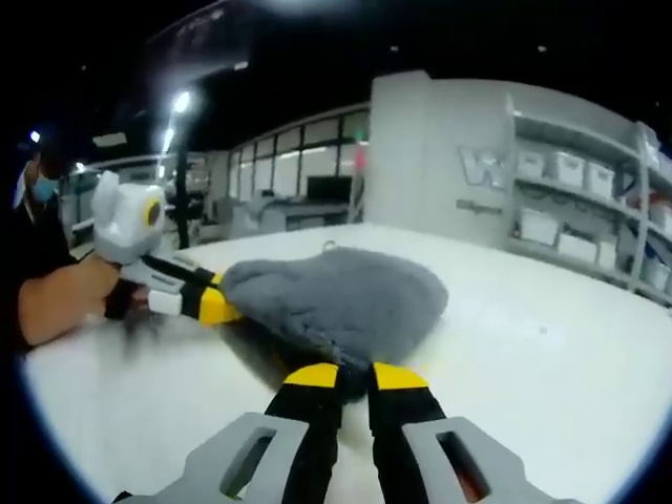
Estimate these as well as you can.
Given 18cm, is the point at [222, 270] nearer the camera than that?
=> no
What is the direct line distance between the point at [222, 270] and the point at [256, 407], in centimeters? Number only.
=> 30.3
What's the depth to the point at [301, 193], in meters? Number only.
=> 4.271
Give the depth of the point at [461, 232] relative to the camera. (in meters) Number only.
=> 2.253
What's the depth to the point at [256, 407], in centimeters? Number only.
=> 11.7
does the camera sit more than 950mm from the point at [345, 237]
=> no
